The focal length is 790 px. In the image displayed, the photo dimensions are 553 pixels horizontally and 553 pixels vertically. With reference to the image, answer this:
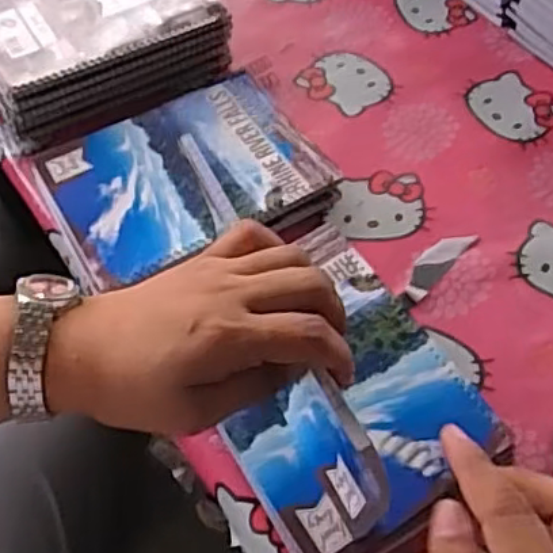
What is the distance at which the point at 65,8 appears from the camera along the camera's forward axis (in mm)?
675

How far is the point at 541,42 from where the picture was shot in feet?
2.290

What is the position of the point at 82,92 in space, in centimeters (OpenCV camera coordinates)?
(-16.3, -15.5, 65.7)

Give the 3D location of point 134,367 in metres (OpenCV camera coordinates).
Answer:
(-0.060, 0.038, 0.341)

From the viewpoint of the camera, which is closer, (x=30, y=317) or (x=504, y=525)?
(x=504, y=525)

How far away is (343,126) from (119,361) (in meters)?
0.386

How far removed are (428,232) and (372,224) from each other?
0.147 feet

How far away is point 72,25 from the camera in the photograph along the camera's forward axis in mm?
664

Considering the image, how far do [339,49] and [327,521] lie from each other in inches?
17.57

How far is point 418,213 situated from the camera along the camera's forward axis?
61.7 cm

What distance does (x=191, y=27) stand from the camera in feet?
2.165

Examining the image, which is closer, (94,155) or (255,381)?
(255,381)

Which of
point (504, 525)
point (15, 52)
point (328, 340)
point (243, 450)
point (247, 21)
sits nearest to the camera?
point (504, 525)

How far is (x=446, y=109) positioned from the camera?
0.680 meters

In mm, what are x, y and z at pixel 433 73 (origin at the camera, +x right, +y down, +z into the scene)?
(144, -186, 702)

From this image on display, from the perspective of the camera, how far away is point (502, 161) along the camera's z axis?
0.647m

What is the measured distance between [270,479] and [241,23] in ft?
1.490

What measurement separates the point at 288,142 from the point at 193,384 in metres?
0.337

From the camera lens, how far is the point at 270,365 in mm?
349

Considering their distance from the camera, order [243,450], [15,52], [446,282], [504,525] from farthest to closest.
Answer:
[15,52] > [446,282] > [243,450] > [504,525]

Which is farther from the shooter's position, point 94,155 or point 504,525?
point 94,155

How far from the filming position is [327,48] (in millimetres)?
731

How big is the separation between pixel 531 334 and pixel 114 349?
0.325m
